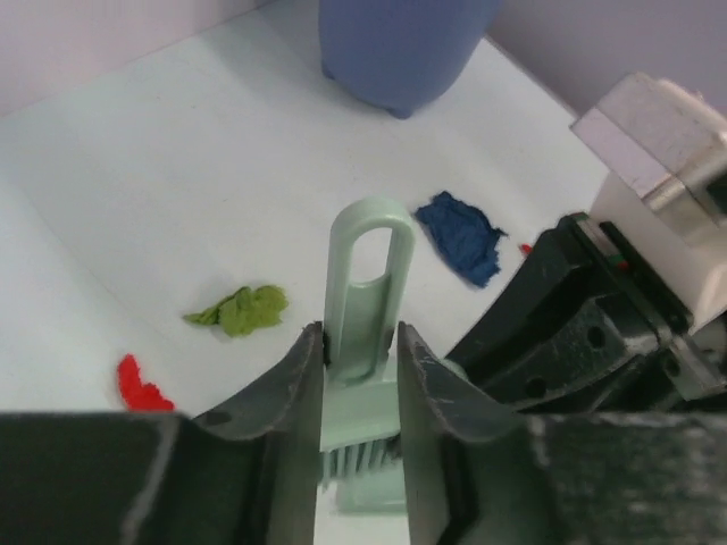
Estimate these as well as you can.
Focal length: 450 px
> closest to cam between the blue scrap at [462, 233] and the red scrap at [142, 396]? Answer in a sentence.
Between the red scrap at [142, 396] and the blue scrap at [462, 233], the nearer to the camera turns out to be the red scrap.
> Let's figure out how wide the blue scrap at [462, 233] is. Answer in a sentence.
The blue scrap at [462, 233] has a width of 4.7 inches.
